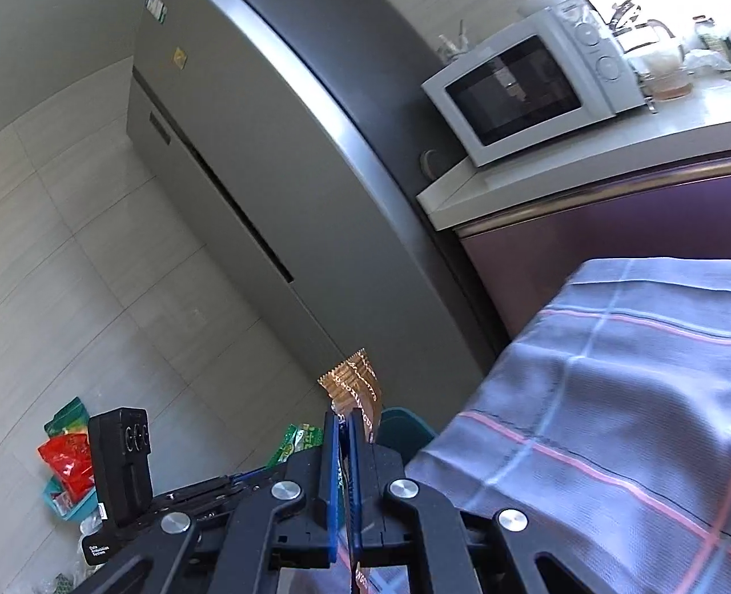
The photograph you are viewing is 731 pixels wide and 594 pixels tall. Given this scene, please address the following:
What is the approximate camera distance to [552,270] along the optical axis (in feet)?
1.973

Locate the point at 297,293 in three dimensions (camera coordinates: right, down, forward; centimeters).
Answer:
(-21.3, -1.1, 109.6)

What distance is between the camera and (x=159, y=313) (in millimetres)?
1219

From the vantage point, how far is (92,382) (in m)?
1.011

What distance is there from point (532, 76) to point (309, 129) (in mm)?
473

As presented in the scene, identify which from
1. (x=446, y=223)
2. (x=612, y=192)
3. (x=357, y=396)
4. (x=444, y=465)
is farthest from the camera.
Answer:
(x=446, y=223)

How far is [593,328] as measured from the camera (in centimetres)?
27.4

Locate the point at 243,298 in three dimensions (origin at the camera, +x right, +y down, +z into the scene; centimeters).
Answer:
(-51.8, 0.0, 142.9)

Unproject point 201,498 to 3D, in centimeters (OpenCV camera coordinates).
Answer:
(-11.0, 13.5, 18.9)

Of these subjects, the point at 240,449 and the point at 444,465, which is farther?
the point at 240,449

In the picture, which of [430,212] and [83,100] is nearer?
[430,212]

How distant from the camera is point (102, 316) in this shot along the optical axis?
1079 mm

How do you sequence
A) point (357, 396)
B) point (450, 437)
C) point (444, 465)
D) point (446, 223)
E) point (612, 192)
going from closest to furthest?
point (357, 396) → point (444, 465) → point (450, 437) → point (612, 192) → point (446, 223)

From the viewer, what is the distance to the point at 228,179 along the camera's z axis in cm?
92.2

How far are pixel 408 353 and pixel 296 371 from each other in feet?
2.471

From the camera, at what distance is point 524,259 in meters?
0.633

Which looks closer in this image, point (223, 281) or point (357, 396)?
point (357, 396)

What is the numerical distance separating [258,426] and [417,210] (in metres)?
1.139

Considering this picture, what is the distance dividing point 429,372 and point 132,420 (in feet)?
2.575

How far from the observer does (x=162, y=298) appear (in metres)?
1.236

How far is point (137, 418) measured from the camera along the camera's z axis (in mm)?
230

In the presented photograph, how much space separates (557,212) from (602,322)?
32.8 centimetres

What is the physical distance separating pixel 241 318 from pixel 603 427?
4.596 feet
